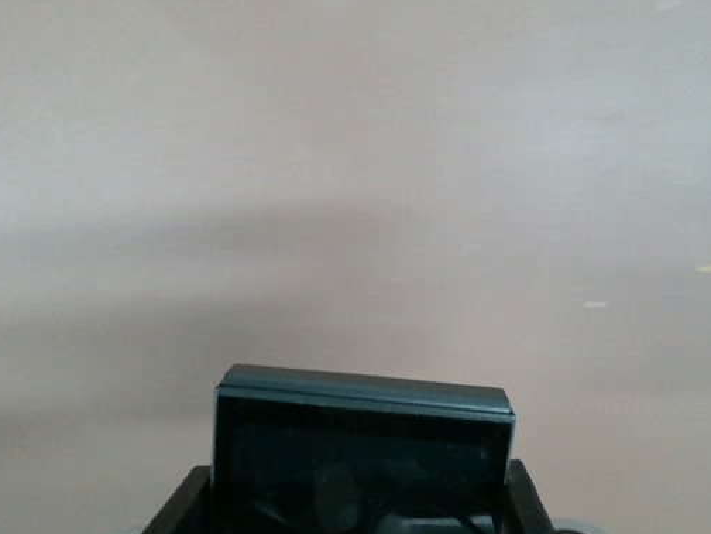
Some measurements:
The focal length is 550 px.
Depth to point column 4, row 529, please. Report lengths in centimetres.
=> 46.4 cm.
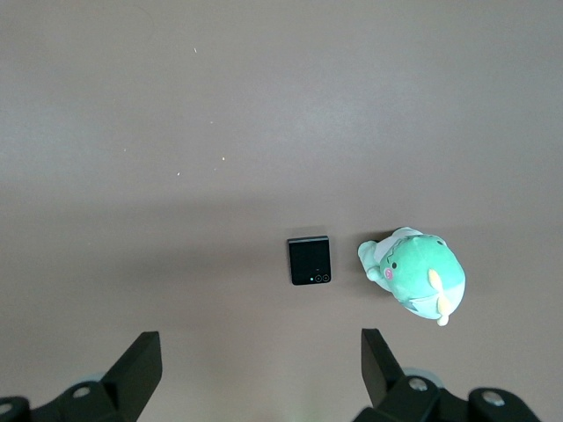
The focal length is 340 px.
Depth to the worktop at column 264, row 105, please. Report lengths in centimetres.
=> 56.0 cm.
